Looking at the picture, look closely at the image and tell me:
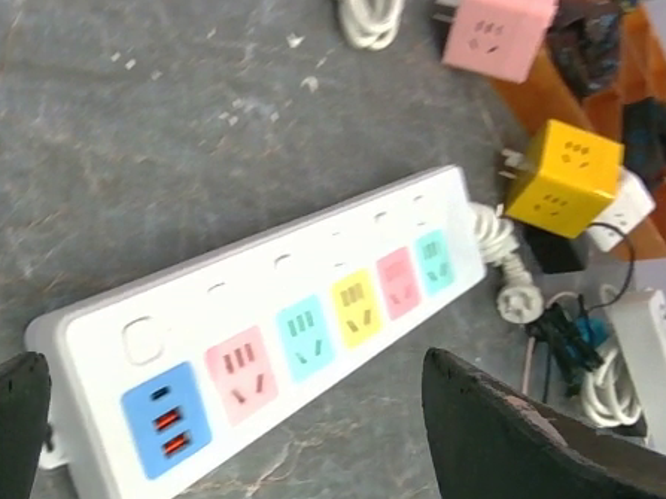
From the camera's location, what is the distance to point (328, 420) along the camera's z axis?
34.4 cm

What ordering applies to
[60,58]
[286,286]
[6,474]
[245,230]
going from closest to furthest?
[6,474], [60,58], [286,286], [245,230]

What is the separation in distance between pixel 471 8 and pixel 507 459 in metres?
0.409

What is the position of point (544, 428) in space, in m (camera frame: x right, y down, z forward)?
(0.032, 0.027, 0.101)

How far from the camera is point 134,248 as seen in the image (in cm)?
26.2

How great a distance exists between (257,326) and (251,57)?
148 mm

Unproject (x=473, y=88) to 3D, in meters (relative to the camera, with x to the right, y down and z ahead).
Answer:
(0.106, -0.125, 0.532)

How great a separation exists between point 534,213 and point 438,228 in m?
0.164

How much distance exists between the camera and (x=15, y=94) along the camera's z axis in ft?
0.756

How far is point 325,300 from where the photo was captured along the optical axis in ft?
1.012

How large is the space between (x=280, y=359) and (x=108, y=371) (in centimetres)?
8.7

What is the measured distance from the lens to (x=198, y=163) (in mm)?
298

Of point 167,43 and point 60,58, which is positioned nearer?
point 60,58

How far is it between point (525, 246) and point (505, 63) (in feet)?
0.538

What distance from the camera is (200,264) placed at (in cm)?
25.3

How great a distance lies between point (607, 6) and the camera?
0.560m

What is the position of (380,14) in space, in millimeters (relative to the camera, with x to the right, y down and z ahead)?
(26, -141, 402)

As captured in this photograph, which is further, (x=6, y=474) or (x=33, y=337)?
(x=33, y=337)

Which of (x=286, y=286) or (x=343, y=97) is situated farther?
(x=343, y=97)

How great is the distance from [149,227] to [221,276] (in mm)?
41

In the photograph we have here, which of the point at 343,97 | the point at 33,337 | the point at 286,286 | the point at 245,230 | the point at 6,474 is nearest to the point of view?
the point at 6,474

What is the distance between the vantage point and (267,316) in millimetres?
276

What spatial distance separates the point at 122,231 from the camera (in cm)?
25.9
